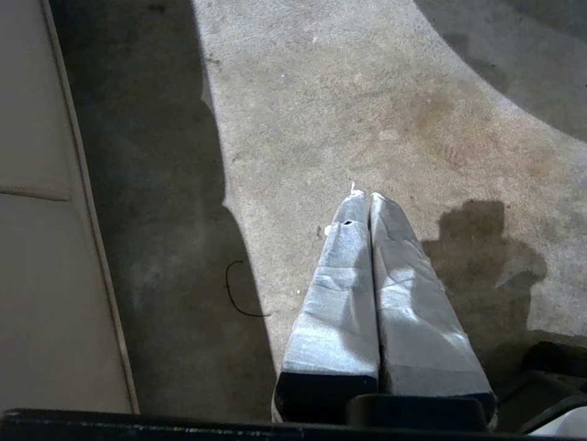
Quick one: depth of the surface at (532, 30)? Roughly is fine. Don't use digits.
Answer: Fifty-six centimetres
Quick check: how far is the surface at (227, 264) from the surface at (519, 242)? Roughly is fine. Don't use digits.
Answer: Forty-three centimetres
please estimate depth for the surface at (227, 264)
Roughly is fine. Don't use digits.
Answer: Fifty-nine centimetres
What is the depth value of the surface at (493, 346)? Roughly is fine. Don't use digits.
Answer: Fifty-six centimetres
